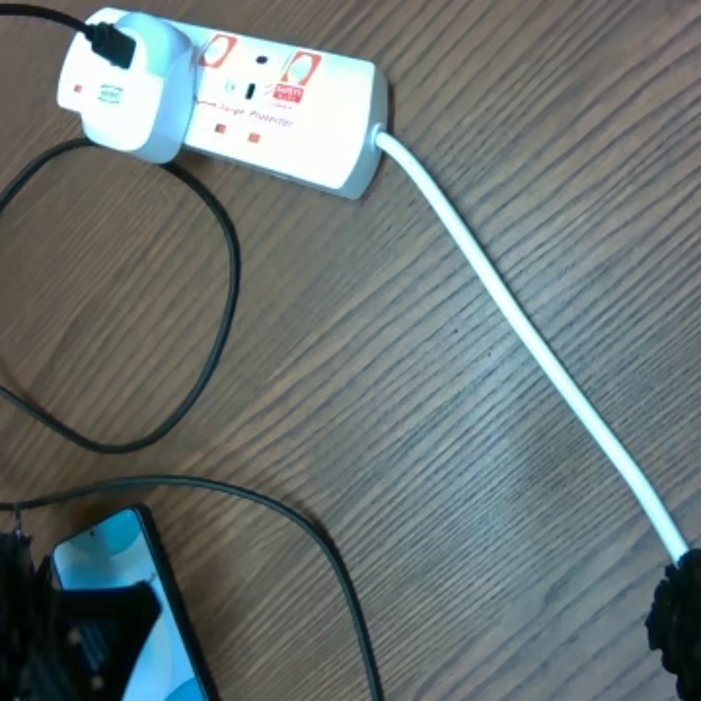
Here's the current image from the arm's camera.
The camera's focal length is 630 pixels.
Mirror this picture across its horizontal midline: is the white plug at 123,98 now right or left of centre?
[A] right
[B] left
B
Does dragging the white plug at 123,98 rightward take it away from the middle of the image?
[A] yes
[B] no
B
